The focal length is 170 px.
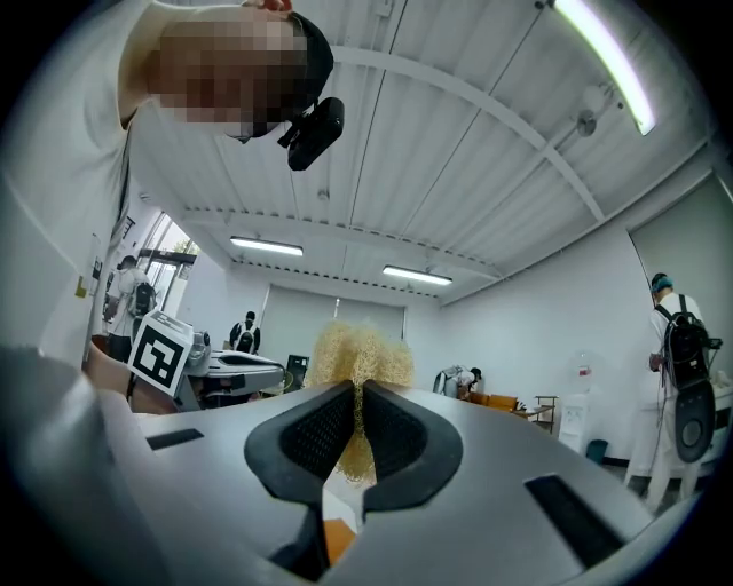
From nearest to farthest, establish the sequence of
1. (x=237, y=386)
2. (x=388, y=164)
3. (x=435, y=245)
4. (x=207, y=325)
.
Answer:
(x=237, y=386) < (x=388, y=164) < (x=435, y=245) < (x=207, y=325)

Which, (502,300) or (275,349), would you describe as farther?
(275,349)

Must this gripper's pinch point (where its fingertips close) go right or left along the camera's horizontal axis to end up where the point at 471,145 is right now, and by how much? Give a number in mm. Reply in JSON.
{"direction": "right", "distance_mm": 865}

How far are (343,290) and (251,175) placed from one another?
9.430ft

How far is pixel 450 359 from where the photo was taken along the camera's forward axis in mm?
3571

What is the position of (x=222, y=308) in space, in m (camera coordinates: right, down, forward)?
(-3.238, 0.325, 3.299)

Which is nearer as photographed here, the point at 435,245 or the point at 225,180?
the point at 225,180

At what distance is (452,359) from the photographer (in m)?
3.496

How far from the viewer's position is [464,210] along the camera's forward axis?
1.669m

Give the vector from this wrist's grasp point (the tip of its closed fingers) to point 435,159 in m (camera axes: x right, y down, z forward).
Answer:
(0.618, -1.214, 1.103)

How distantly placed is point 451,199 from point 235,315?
14.625 ft

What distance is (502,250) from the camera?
2.139 meters

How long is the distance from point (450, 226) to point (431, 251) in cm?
51.5

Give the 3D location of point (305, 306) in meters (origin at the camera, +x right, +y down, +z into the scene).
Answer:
(-1.359, 0.273, 3.828)

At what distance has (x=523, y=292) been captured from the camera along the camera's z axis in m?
2.168

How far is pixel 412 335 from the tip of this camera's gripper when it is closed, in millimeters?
4062

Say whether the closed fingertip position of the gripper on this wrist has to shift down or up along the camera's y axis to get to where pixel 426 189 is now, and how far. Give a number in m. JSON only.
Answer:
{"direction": "up", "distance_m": 1.106}

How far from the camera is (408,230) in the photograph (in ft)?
7.130

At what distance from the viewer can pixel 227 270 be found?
3.495 m

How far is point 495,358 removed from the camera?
246.4 centimetres

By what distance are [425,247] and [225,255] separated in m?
4.107

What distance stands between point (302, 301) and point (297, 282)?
1.547ft

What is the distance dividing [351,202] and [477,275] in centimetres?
263.3

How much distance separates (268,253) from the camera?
10.268 ft

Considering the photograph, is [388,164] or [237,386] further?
[388,164]

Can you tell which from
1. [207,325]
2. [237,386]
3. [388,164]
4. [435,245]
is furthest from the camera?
[207,325]

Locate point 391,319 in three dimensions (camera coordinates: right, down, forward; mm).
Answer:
(626, 613, 4058)
